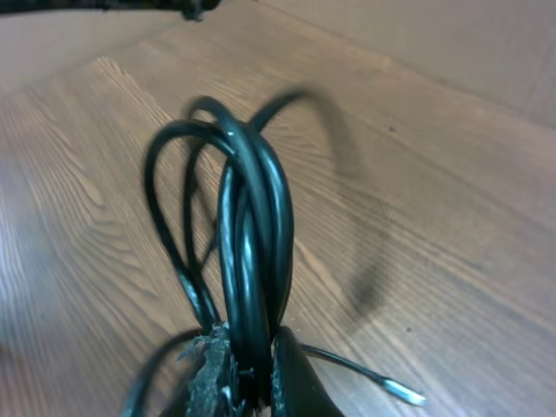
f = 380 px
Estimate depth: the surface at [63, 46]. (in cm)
Close to 77.4 cm.

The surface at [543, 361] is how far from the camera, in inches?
The camera is 12.8 in from the surface at [543, 361].

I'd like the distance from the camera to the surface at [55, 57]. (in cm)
Estimated at 77.4 cm.

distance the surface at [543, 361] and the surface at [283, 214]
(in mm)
approx 349 mm

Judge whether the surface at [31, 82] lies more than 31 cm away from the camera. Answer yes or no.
Yes.

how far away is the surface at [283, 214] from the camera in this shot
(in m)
It's about 0.091 m away.

